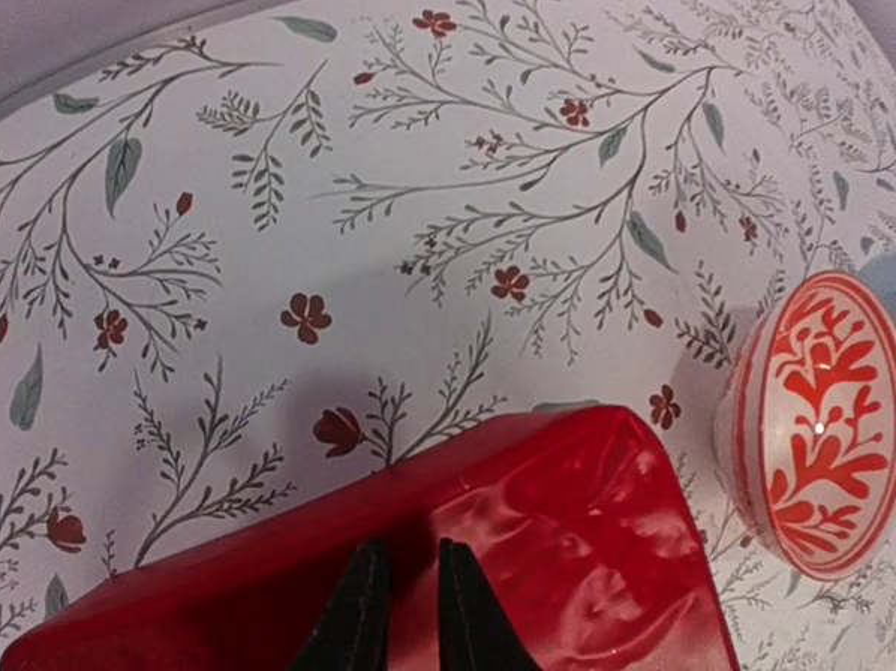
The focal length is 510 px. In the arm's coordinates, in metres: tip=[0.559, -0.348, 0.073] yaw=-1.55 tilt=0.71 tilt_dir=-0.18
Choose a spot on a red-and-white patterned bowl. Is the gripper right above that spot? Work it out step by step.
Red-and-white patterned bowl: pixel (803, 427)
Spot straight below the gripper: (378, 512)
Gap right in the picture ≈ 0.185 m
Gap up in the picture ≈ 0.018 m
Picture right, in the arm's axes = (cos(yaw), sin(yaw)) = (cos(-1.55), sin(-1.55)) = (0.021, -1.000)
Picture up, in the arm's axes = (-sin(yaw), cos(yaw)) = (1.000, 0.021)
Move = gap right × picture right + gap up × picture up = 0.185 × (0.021, -1.000) + 0.018 × (1.000, 0.021) = (0.022, -0.185) m
Target = tip + move = (0.559, -0.348) + (0.022, -0.185) = (0.581, -0.533) m
Distance to move = √(0.022² + (-0.185)²) = 0.186 m
Lined up (within 0.02 m)? 0.186 ≥ 0.02, so no
